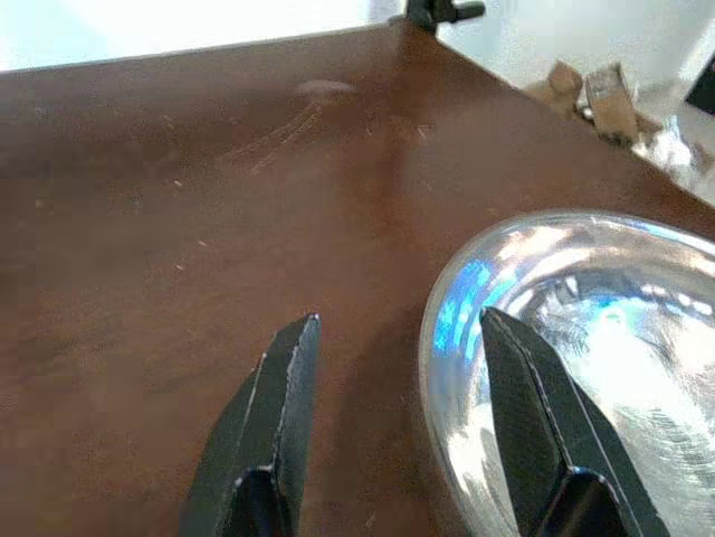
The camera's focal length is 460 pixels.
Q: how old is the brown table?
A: Can't tell from a photo.
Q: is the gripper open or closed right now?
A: It's open, with a clear gap between the two fingers.
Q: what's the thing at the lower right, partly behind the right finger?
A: It's a shiny round metal dish, like a bowl or plate.
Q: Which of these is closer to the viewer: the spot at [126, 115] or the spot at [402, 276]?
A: spot at [402, 276]
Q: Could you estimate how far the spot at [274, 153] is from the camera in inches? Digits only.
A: 13.7
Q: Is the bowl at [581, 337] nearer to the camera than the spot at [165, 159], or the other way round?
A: bowl at [581, 337]
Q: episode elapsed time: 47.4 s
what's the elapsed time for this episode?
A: The elapsed time is 47.4 s.
